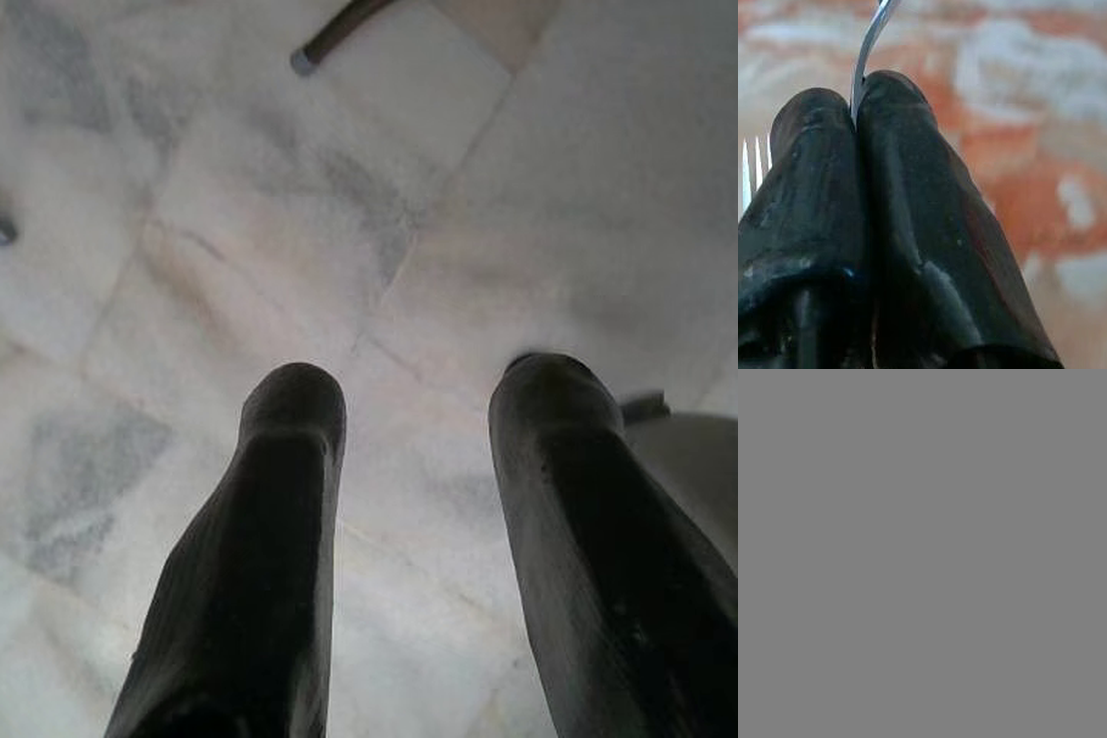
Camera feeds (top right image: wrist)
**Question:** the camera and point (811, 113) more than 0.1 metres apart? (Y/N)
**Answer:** N

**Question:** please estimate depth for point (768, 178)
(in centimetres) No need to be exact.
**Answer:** About 7 centimetres

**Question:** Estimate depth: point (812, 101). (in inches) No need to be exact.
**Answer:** About 3 inches

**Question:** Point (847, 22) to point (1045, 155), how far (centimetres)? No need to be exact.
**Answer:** About 14 centimetres

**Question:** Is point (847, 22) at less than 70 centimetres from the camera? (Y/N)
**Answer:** Y

